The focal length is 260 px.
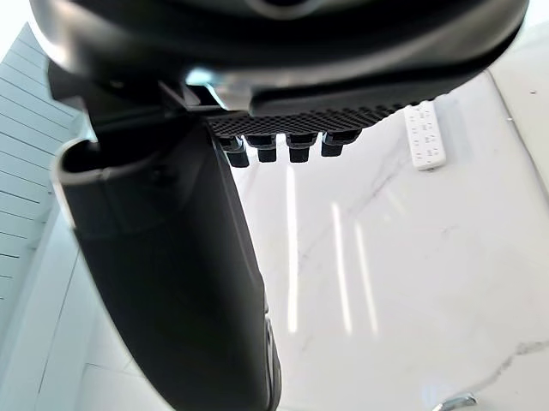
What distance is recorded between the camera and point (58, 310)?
1189 millimetres

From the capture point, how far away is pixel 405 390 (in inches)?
20.76

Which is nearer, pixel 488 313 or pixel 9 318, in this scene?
pixel 488 313

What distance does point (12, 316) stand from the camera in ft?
3.902

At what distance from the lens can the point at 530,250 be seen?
19.52 inches

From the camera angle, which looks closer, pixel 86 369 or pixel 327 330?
pixel 327 330

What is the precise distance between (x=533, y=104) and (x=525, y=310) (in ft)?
1.276

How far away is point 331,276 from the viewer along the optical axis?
691 millimetres

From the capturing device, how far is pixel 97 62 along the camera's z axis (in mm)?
44

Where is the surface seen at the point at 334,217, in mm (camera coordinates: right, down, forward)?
(158, 20, 745)

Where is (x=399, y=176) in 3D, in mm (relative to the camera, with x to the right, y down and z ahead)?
(310, -87, 676)

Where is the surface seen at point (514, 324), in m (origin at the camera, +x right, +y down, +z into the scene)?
(0.431, 0.210, 0.473)

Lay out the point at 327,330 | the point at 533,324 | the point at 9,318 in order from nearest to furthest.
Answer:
the point at 533,324 → the point at 327,330 → the point at 9,318

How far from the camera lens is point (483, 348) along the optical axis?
48.5cm

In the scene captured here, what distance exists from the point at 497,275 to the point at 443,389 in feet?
0.800

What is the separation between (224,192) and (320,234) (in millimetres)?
710

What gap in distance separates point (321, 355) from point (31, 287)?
1.342m

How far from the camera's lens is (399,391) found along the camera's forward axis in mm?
532

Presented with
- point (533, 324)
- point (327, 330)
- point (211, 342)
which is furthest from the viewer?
point (327, 330)

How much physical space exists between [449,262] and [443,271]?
0.022 meters

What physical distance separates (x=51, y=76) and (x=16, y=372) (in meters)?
1.633

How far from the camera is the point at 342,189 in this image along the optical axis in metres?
0.763

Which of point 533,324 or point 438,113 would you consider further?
point 438,113
